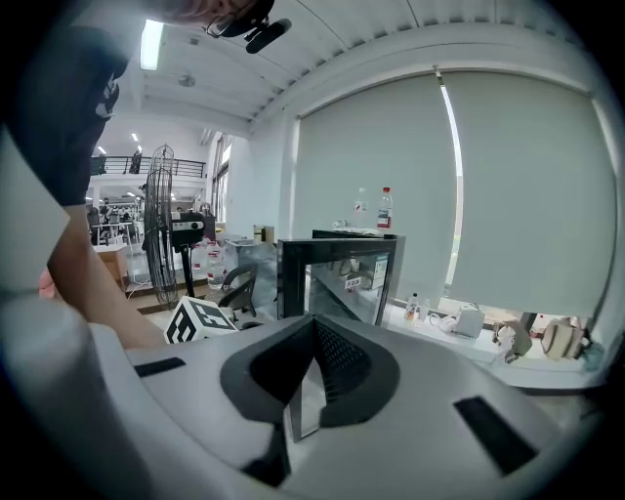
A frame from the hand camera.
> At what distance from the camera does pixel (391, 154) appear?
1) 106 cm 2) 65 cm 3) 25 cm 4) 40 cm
1
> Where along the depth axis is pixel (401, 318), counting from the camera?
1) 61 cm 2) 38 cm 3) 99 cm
3
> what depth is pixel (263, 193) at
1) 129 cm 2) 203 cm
2
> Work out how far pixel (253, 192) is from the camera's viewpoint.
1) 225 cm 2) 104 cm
1
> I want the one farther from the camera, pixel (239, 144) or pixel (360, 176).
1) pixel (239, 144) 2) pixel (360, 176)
1
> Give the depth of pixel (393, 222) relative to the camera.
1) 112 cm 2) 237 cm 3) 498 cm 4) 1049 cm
1
